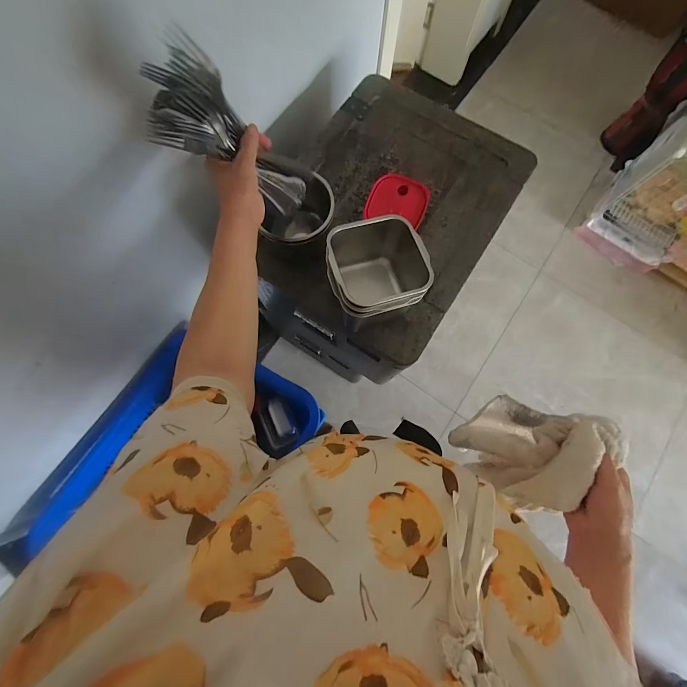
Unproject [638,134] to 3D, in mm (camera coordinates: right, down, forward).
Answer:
(1419, -1006, 1505)

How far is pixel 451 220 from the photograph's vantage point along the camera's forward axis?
63.0 cm

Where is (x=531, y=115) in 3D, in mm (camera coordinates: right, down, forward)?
(1042, -1264, 1734)

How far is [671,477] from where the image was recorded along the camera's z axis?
1.324 metres

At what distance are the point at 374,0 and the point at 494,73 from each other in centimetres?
141.6

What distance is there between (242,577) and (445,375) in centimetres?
123.5

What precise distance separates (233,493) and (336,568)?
0.086 meters

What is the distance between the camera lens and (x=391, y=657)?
0.173 m

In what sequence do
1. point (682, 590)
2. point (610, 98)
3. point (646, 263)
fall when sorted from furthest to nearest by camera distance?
point (610, 98) > point (646, 263) > point (682, 590)

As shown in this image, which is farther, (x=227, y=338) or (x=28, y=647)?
(x=227, y=338)

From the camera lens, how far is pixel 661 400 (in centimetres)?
139.8

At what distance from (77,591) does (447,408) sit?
4.189ft

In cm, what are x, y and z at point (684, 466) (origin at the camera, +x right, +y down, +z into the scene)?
(142.8, 51.4, 130.7)

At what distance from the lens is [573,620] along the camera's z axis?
0.730 feet

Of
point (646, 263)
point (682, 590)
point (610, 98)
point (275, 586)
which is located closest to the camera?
point (275, 586)

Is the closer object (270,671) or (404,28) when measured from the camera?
(270,671)

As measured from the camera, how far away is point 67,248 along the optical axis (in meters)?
0.505

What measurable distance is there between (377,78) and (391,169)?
24.3 centimetres

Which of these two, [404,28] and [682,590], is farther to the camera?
[404,28]

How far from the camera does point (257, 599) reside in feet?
0.525

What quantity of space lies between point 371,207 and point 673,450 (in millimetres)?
1685

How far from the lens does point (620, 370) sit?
1.290 metres

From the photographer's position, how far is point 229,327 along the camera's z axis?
359 mm
